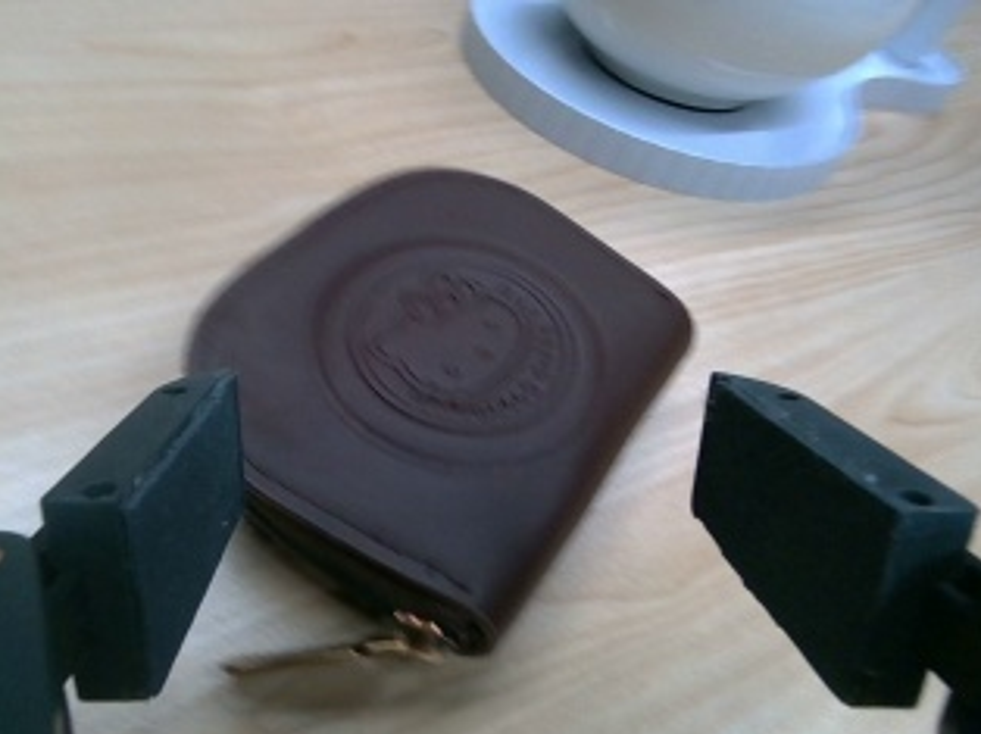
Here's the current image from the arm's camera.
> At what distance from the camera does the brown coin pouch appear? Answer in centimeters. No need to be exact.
14 cm
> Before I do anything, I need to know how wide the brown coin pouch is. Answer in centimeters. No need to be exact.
8 cm
